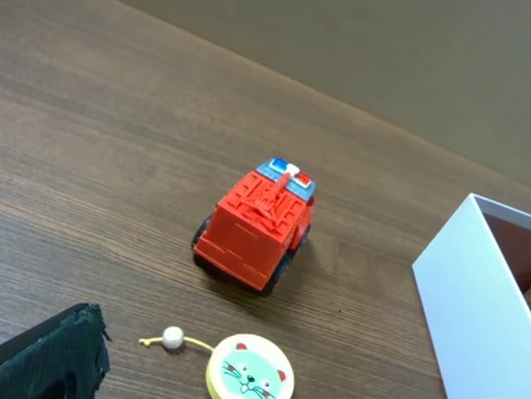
What's the sideways direction that gets the gripper clear of the small round yellow toy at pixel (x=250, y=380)?
1) left
2) right
2) right
To head to the small round yellow toy, should the red toy truck move down or up in the image?
1) down
2) up
1) down
Would a leftward move of the gripper carry it toward the red toy truck?
1) Yes
2) No
1) Yes
